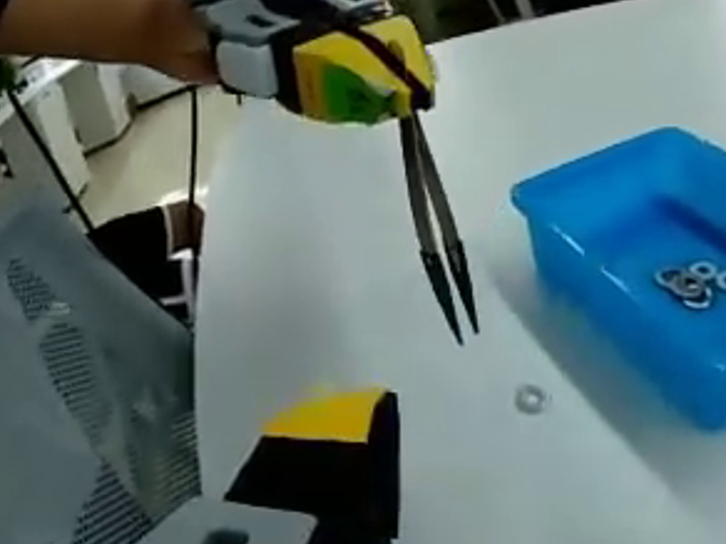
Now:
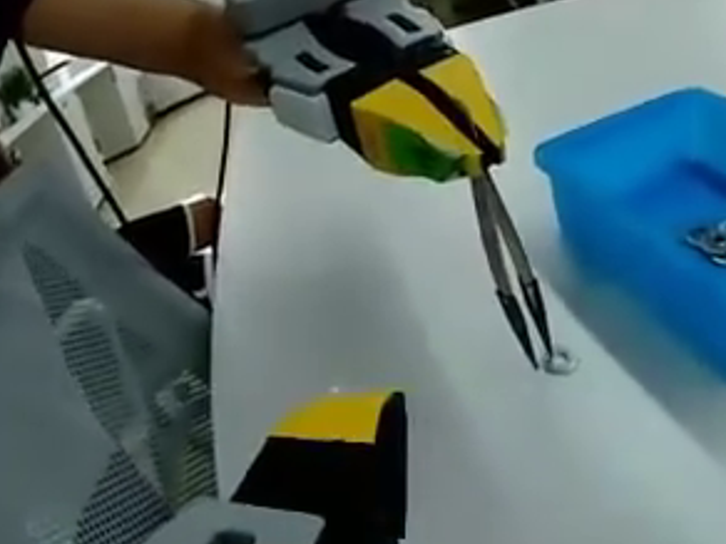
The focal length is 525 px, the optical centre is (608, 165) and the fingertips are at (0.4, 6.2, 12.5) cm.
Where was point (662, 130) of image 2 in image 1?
[638, 170]
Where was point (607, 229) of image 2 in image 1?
[581, 269]
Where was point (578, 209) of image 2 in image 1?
[552, 249]
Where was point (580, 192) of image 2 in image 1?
[556, 231]
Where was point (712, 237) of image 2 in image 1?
[683, 279]
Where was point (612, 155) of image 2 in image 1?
[589, 194]
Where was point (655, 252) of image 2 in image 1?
[627, 293]
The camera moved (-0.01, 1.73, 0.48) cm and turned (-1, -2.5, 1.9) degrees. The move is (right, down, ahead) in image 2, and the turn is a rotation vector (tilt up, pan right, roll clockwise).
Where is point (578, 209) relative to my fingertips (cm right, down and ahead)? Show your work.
Match in image 1: (552, 249)
Lens distortion: small
Without the rotation = (552, 249) rotated by (1, 2.5, -1.9) degrees = (578, 241)
Parallax in y = 241 - 209 = 32 px
Pixels from centre = 241 - 165 = 76 px
Depth = (focal length * move down - pixels from centre * move ahead) / parallax = (525 * 1.73 - 76 * 0.48) / 32 = (908.25 - 36.48) / 32 = 871.77 / 32 = 27.2 cm
Right of the camera = (x - centre x) * depth / focal length = (578 - 608) * 27.2 / 525 = -1.6 cm
Down from the camera = (y - centre y) * depth / focal length = (209 - 165) * 27.2 / 525 = 2.3 cm
From the fingertips = (right, down, depth) - fingertips = (-1.6, 2.3, 27.2) - (0.4, 6.2, 12.5) = (-2.0, -3.9, 14.7) cm
Would the fingertips close on that exact spot? no
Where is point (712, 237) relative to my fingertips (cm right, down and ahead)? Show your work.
Match in image 1: (683, 279)
Lens distortion: too large to triangulate
Depth ~ 27.4 cm
Right of the camera ~ 5.5 cm
Down from the camera ~ 3.9 cm
From the fingertips = (right, down, depth) - fingertips = (5.5, 3.9, 27.4) - (0.4, 6.2, 12.5) = (5.1, -2.3, 14.9) cm
Would the fingertips close on that exact spot? no
